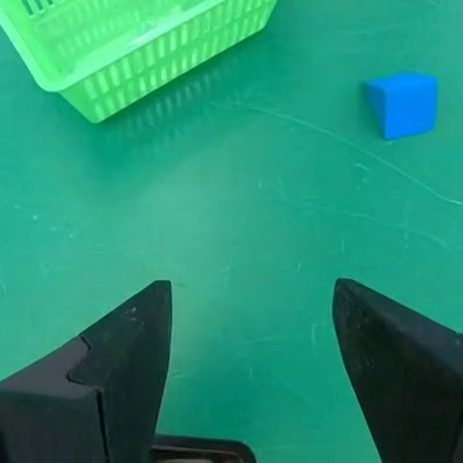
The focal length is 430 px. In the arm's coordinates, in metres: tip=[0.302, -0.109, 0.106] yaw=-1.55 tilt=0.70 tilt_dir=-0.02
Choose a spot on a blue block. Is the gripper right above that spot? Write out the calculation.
Blue block: at (403, 94)
Going straight down, the gripper lands at: (228, 342)
Gap right in the image ≈ 0.096 m
Gap up in the image ≈ 0.127 m
Image right, in the arm's axes = (cos(yaw), sin(yaw)) = (cos(-1.55), sin(-1.55)) = (0.021, -1.000)
Image up, in the arm's axes = (-sin(yaw), cos(yaw)) = (1.000, 0.021)
Move = gap right · image right + gap up · image up = 0.096 · (0.021, -1.000) + 0.127 · (1.000, 0.021) = (0.129, -0.093) m
Target = tip + move = (0.302, -0.109) + (0.129, -0.093) = (0.431, -0.202) m
Length of the move = √(0.129² + (-0.093)²) = 0.159 m
Lined up (within 0.02 m)? 0.159 ≥ 0.02, so no
